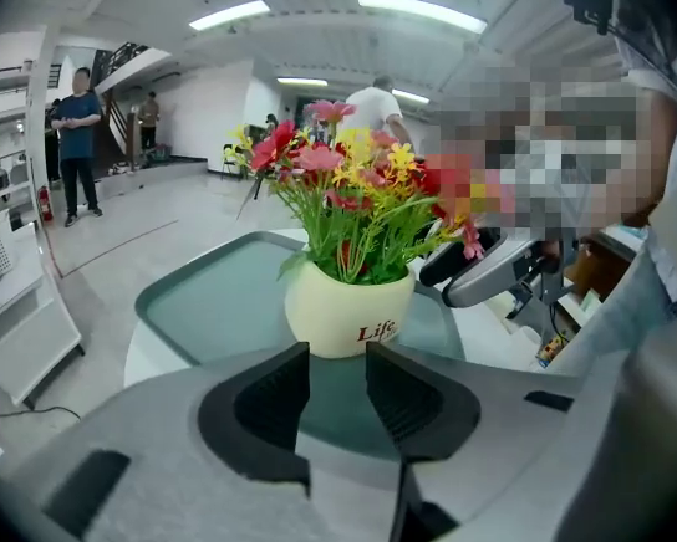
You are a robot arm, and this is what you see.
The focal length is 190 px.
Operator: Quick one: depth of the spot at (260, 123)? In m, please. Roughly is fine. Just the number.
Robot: 3.4
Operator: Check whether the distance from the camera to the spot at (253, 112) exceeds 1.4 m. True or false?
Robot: True.
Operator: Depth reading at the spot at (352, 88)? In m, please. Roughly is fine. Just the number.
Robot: 3.2
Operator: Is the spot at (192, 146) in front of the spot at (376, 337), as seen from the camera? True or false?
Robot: False.
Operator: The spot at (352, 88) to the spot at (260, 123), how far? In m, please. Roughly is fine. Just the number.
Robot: 2.3
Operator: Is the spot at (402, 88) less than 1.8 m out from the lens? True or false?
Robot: False.
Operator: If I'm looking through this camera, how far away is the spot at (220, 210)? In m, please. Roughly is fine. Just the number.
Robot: 2.1
